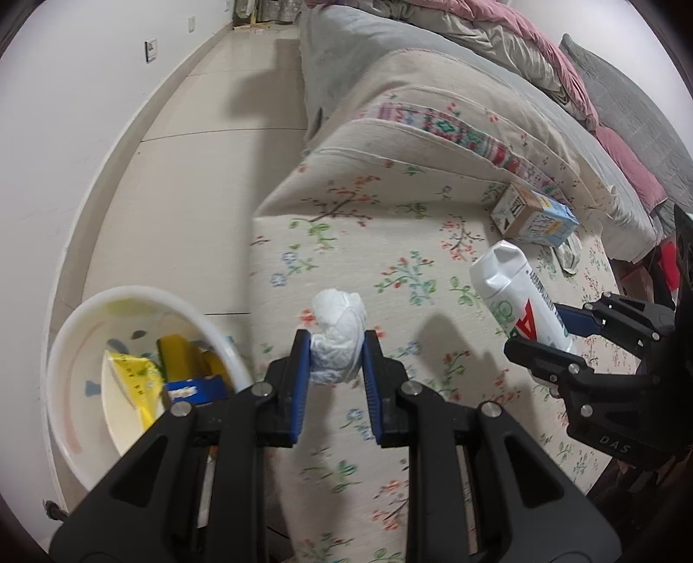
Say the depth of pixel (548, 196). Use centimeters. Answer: 26.3
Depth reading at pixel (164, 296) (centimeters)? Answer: 16.2
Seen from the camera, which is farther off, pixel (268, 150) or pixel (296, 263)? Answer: pixel (268, 150)
